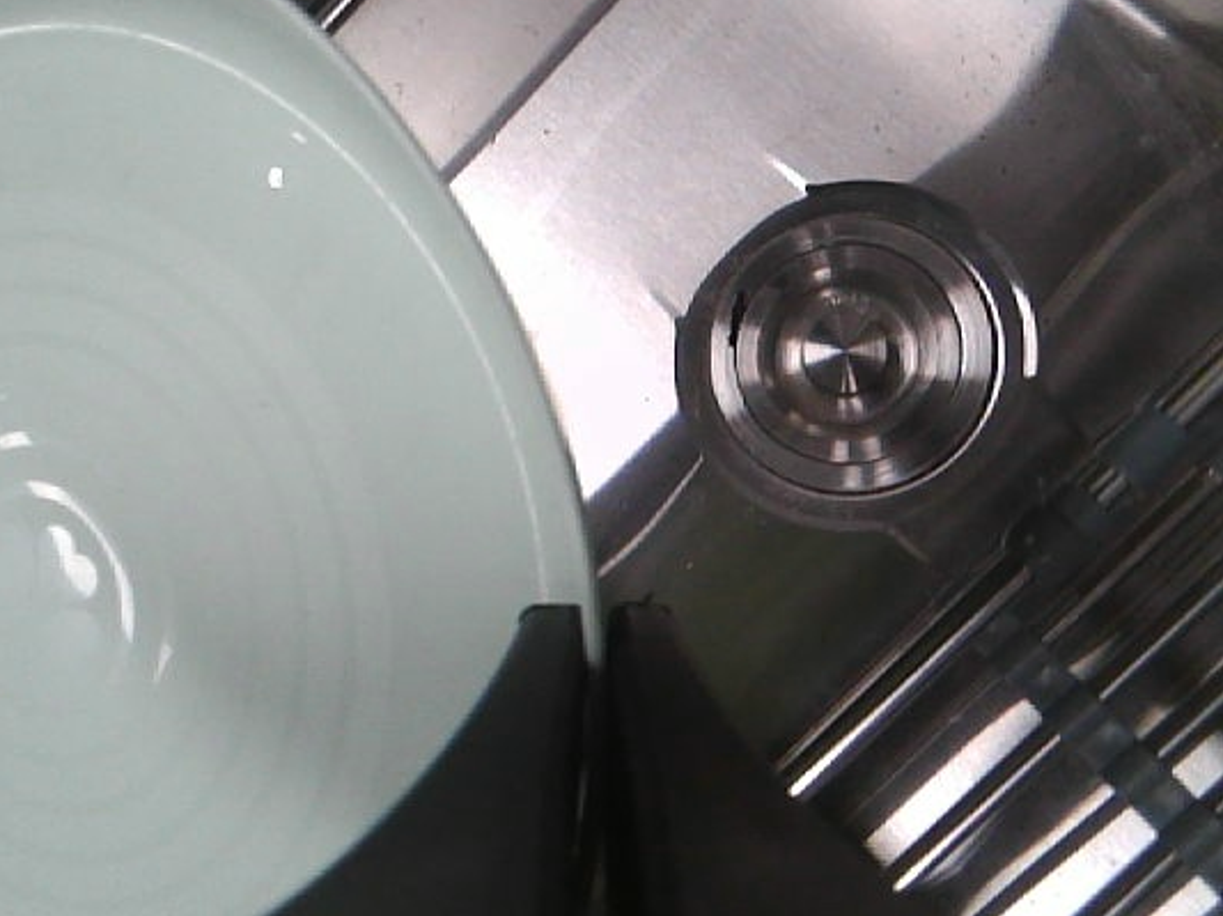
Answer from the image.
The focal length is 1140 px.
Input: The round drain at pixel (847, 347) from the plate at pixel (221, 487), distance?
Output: 32.3cm
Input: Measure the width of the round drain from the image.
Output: 13.2cm
